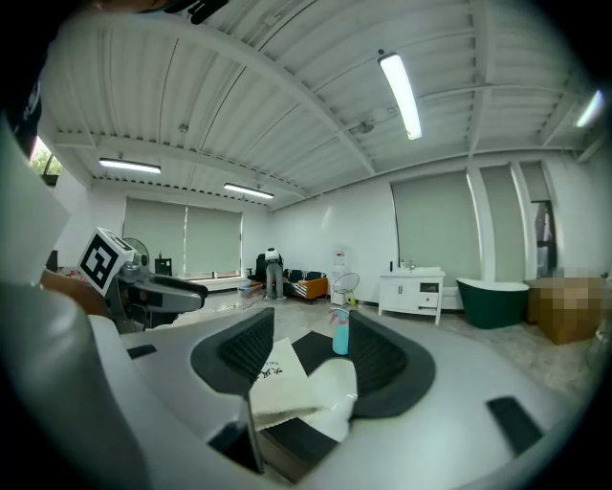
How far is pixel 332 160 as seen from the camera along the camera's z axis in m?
2.451

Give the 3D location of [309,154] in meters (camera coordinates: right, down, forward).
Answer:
(0.016, -1.511, 2.275)

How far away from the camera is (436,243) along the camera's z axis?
80.73 inches

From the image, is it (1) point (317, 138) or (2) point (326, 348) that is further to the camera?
(1) point (317, 138)

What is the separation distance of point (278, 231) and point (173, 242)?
3.139 m

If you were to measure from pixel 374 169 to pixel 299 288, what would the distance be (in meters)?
2.887

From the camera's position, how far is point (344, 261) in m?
3.007

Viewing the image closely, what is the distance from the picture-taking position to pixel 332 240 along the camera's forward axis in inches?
133.26

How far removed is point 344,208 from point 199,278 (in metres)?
4.347

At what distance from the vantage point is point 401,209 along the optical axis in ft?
8.206

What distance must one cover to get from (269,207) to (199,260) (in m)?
2.917

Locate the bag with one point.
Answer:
(283, 383)

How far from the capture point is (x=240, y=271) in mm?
4416

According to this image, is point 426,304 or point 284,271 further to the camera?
point 284,271

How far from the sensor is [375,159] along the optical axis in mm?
2355

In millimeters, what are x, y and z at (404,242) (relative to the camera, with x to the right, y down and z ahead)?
(1819, 11, 2432)

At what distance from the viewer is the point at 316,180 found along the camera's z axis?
10.631ft

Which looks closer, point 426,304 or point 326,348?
point 326,348
